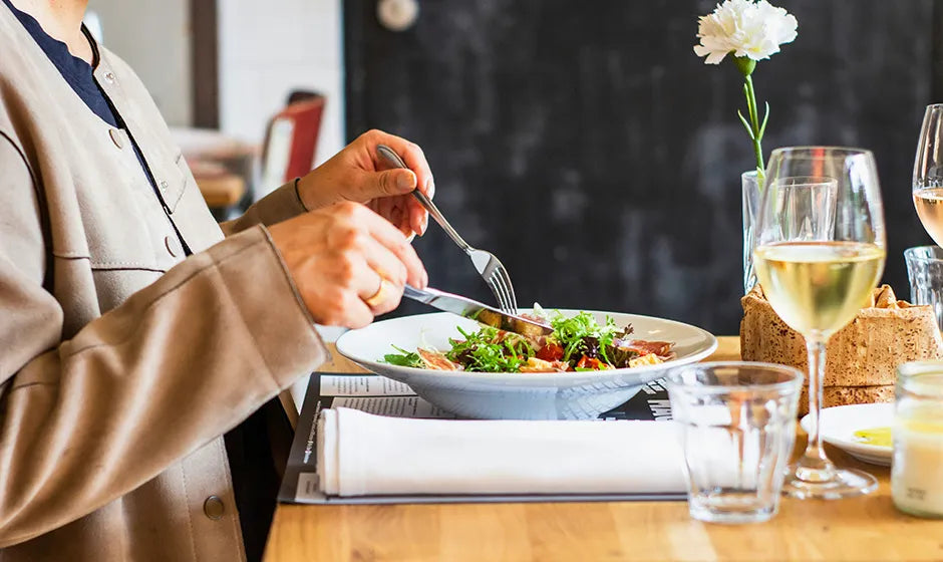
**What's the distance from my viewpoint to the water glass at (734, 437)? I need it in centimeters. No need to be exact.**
99

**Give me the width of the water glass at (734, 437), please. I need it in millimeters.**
65

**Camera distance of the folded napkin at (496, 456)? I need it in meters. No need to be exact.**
1.04

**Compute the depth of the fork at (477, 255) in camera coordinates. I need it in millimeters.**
1349

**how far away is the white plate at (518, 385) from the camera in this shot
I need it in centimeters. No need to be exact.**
113

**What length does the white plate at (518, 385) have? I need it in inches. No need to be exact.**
10

